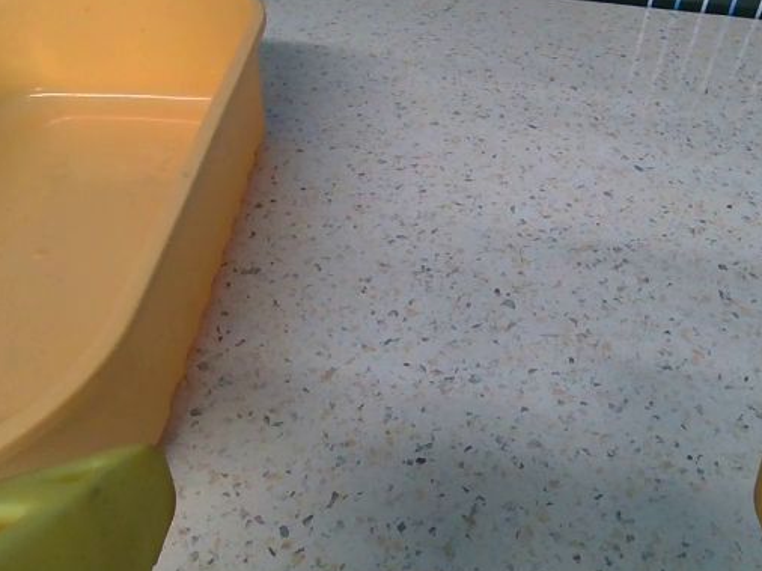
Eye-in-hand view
the orange plastic tray near (118,121) left-right relation to gripper: left
the orange plastic tray near (118,121) offset from the jaw tips along pointing direction: 217 mm
the orange plastic tray near (118,121) up/down offset (gripper frame): up: 5 mm
